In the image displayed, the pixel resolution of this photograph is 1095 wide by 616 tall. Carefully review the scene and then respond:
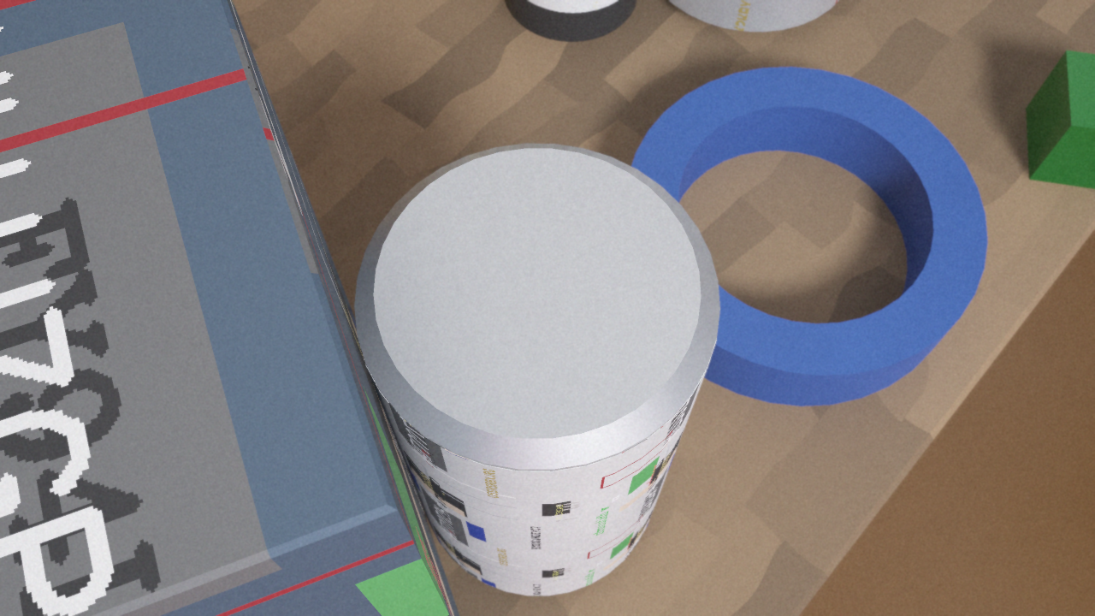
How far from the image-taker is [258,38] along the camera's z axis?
359 millimetres

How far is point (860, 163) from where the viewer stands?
12.93 inches

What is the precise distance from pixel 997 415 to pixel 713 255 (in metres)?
0.818

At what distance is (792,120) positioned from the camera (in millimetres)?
323

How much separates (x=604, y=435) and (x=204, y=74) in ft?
0.273

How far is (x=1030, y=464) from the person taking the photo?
0.998 metres

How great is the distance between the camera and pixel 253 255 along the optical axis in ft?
0.389

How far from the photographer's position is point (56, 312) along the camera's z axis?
11.5 centimetres

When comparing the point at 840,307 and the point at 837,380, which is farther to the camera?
the point at 840,307

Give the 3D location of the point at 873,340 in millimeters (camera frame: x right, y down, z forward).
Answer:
(91, 9, 281)

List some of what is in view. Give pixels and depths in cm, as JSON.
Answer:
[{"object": "can", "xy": [537, 355], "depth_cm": 17.2}]

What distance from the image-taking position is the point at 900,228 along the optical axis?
32.5cm

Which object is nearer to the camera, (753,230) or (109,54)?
(109,54)

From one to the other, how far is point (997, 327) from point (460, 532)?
185 mm

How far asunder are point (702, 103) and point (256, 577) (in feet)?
0.799

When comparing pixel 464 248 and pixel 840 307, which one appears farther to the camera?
pixel 840 307

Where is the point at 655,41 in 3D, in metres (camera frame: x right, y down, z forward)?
(0.039, -0.095, 0.359)

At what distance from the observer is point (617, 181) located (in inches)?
7.39
